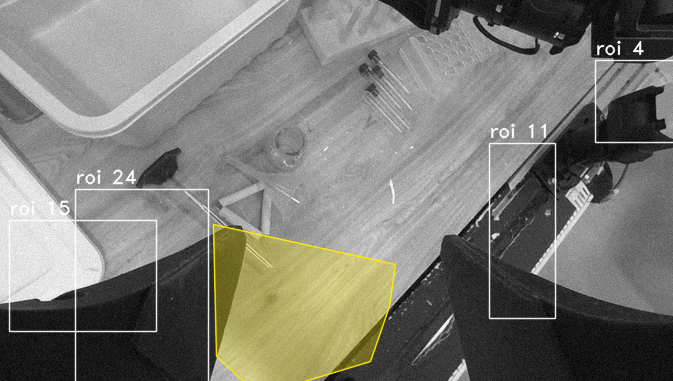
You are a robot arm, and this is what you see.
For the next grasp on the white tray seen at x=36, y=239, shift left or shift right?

That's left.

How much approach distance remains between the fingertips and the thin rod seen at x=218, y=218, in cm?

About 14.6 cm.

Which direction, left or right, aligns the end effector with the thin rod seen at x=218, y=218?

Going by the photo, left.

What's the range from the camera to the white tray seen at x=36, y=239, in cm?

33.8 cm or so.

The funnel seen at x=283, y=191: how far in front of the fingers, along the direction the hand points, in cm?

About 18.1 cm, forward only.

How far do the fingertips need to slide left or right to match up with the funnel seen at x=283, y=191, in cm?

Maybe 7.2 cm to the left.

